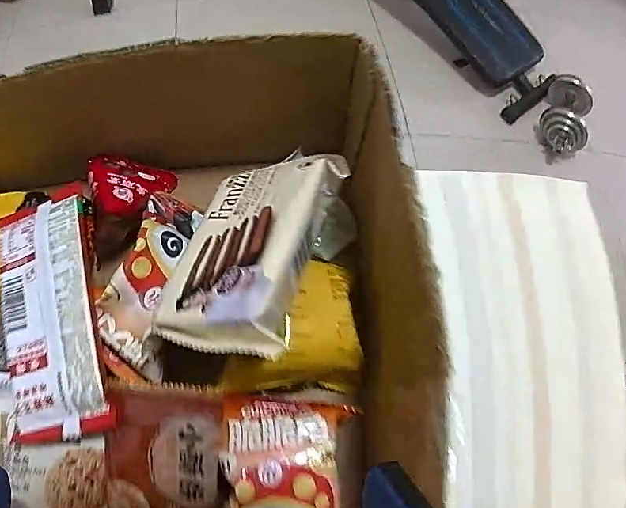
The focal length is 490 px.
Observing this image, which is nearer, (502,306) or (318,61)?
(318,61)

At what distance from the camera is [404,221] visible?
7.82 inches

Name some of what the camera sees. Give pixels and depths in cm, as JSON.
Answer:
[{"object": "cardboard box", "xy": [395, 174], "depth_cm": 20.4}, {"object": "red-and-white packet", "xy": [49, 318], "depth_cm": 20.7}, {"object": "mushroom snack bag", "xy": [280, 476], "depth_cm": 19.7}, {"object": "cookie packet", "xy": [70, 490], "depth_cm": 19.3}]

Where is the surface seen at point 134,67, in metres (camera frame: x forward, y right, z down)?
(0.210, -0.078, -0.091)

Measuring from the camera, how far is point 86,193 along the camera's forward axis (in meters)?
0.281

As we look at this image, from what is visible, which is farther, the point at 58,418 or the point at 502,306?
the point at 502,306

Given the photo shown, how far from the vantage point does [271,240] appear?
7.98 inches

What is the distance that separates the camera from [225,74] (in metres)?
0.225

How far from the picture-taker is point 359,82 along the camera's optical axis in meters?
0.227

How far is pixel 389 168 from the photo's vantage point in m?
0.210

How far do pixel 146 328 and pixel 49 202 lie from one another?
3.61 inches

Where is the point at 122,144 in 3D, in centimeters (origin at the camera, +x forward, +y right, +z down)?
(26.1, -10.6, -6.6)

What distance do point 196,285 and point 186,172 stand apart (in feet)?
0.354

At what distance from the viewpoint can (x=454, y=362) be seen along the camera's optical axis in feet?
0.935

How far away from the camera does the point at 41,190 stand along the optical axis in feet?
0.924

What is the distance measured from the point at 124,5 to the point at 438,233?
1312 mm

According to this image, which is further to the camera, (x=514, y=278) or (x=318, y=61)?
(x=514, y=278)

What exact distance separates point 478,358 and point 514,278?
0.198 feet
